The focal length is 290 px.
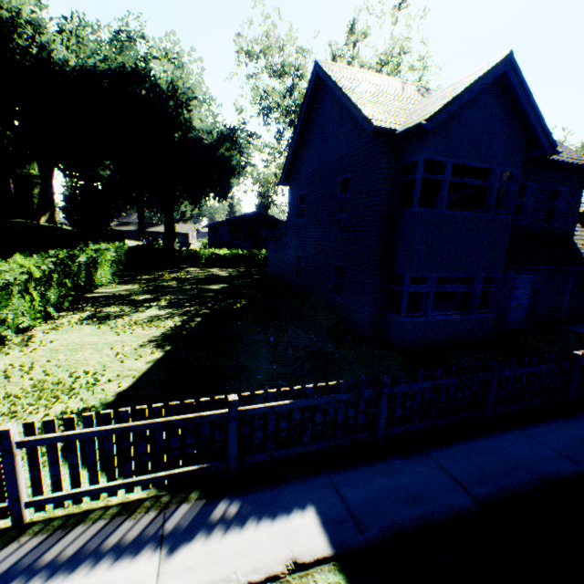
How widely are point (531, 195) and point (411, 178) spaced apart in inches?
255

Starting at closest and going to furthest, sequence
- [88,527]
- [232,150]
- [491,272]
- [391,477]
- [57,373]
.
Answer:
[88,527]
[391,477]
[57,373]
[491,272]
[232,150]

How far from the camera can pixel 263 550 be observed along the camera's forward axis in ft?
10.6

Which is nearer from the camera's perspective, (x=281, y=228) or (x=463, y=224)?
(x=463, y=224)

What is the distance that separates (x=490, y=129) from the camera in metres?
9.16

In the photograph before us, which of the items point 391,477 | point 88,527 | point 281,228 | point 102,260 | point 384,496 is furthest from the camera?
point 281,228

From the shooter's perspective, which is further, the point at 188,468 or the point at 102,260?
the point at 102,260

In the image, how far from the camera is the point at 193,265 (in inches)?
1239

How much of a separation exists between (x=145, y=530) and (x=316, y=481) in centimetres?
220

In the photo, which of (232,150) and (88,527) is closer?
(88,527)

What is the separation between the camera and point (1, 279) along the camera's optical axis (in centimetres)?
849

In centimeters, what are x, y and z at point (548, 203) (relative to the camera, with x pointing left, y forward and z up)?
(-1065, 1211, 369)

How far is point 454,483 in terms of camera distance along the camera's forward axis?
168 inches

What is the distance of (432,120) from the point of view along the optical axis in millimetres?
7879

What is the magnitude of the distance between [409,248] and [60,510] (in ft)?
31.3

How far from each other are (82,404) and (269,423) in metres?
4.22

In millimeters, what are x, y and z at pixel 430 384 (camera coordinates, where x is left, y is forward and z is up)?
(-2460, 5195, -1648)

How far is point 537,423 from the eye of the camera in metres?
5.79

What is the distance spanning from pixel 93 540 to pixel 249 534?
1726 mm

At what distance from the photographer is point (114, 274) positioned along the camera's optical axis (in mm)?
20625

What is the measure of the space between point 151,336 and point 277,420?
6270 mm

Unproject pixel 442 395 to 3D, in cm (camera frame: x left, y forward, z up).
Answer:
(-278, 540, -191)

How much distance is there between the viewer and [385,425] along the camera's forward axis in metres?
5.10
